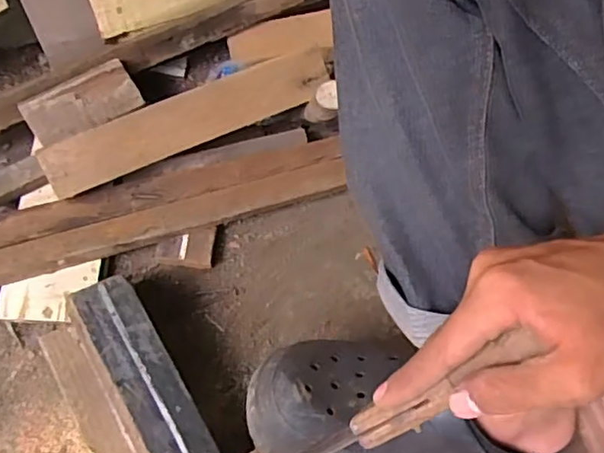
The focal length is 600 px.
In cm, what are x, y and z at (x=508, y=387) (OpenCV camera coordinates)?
(9.4, 7.4, 27.5)

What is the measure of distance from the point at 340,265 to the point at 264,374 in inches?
8.49

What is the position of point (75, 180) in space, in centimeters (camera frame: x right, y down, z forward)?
(-23.1, -4.7, 61.6)

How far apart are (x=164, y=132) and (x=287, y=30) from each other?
207 millimetres

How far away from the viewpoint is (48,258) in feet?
2.013

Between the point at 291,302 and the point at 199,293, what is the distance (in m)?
0.099

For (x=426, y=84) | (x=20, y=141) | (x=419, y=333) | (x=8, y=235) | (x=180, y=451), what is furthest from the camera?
(x=20, y=141)

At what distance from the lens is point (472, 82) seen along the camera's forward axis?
33.5 cm

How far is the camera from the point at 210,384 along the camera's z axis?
0.621 metres

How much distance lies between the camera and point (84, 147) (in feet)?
2.003

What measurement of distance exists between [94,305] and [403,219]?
0.289 meters

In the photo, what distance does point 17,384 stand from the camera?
2.006 ft

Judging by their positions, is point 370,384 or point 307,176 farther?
point 307,176

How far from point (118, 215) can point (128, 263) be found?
0.058 meters

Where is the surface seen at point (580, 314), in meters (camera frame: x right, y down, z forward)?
(0.121, 0.038, 0.260)

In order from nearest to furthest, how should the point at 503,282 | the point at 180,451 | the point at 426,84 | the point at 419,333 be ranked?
1. the point at 503,282
2. the point at 426,84
3. the point at 419,333
4. the point at 180,451

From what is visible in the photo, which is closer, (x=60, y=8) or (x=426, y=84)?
(x=426, y=84)

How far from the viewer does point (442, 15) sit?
318mm

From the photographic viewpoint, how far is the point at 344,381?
1.577ft

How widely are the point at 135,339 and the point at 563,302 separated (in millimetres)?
389

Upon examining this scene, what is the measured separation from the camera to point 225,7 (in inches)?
27.35

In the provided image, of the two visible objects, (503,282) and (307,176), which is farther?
(307,176)

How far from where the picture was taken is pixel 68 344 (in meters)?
0.557
